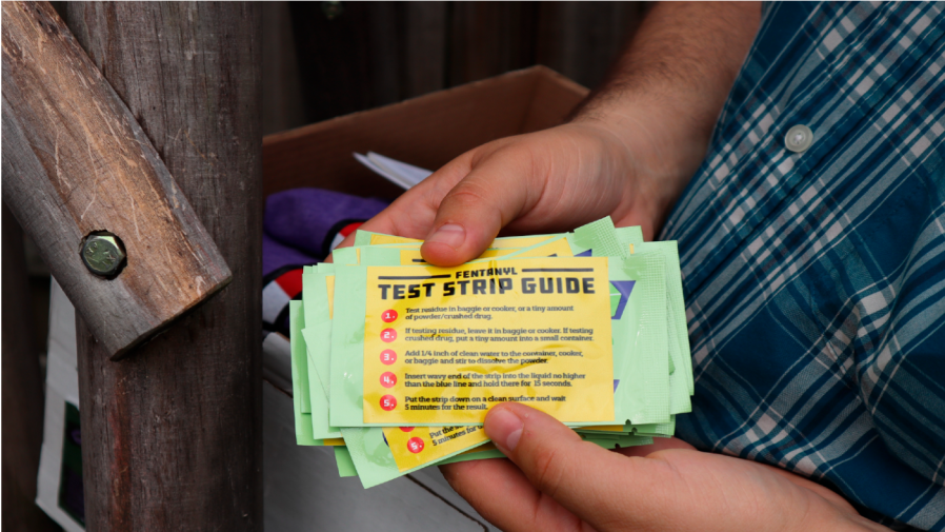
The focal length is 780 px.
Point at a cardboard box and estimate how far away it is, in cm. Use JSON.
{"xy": [417, 133], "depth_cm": 49.8}
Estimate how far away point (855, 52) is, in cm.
26.5
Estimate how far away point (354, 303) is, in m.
0.250
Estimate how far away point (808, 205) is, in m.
0.266
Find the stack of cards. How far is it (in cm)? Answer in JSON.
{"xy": [486, 345], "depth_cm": 24.6}
